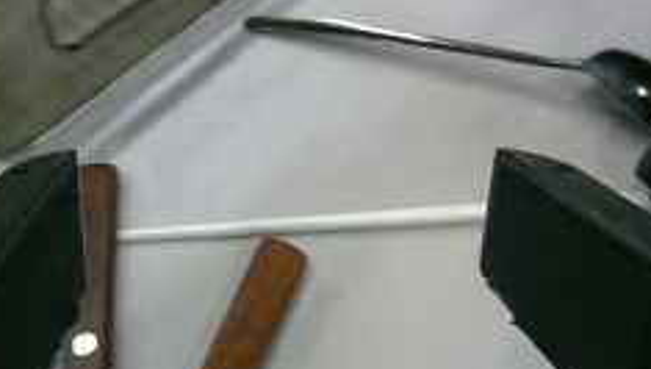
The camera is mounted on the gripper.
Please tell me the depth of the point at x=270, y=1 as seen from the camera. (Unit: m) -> I'd estimate 0.257 m.
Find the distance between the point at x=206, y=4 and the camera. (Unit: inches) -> Looks like 9.5 in.
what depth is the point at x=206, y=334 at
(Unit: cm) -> Estimated at 18.4 cm.
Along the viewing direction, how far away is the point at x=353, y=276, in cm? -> That's 20.1 cm.
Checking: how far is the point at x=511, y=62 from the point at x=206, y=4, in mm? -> Best guess: 128 mm.
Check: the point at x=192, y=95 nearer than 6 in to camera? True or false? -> false
